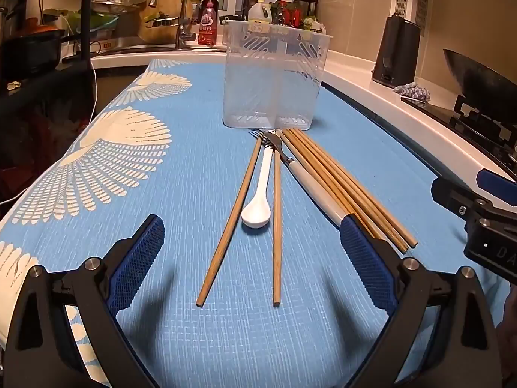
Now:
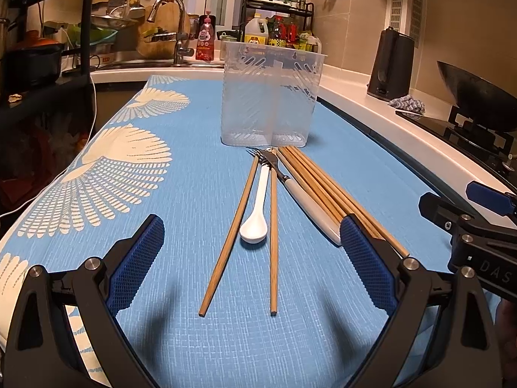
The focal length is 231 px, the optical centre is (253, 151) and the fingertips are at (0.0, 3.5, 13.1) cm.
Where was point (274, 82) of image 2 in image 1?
[277, 66]
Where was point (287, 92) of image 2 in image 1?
[291, 76]
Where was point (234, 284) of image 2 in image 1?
[235, 273]
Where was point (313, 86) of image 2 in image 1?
[317, 71]
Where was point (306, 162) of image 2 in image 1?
[311, 145]
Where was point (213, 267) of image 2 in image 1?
[212, 254]
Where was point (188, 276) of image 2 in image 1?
[185, 264]
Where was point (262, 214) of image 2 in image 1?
[265, 197]
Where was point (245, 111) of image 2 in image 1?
[247, 93]
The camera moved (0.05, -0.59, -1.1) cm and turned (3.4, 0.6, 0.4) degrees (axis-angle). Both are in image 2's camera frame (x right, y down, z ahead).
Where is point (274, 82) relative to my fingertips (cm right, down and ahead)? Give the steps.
Same point in image 1: (277, 66)
Lens distortion: small
With the camera's turn undone = (277, 66) rotated by (-3.4, -0.6, -0.4) degrees = (274, 81)
Shift in y = 81 - 82 = -1 px, too small to triangulate
Depth by eye: about 32.5 cm
Right of the camera: about 3.0 cm
Down from the camera: about -10.0 cm
Offset = (right, down, depth) - fingertips = (3.0, -10.0, 32.5) - (0.0, 3.5, 13.1) = (3.0, -13.5, 19.4) cm
Between the fingers? no
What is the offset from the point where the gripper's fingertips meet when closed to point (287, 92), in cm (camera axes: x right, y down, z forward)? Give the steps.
Same point in image 1: (291, 76)
Lens distortion: small
With the camera's turn undone = (291, 76) rotated by (-3.4, -0.6, -0.4) degrees = (287, 91)
Shift in y = 91 - 92 = -1 px, too small to triangulate
Depth by eye: about 33.6 cm
Right of the camera: about 5.2 cm
Down from the camera: about -8.8 cm
Offset = (right, down, depth) - fingertips = (5.2, -8.8, 33.6) - (0.0, 3.5, 13.1) = (5.2, -12.3, 20.5) cm
Between the fingers? no
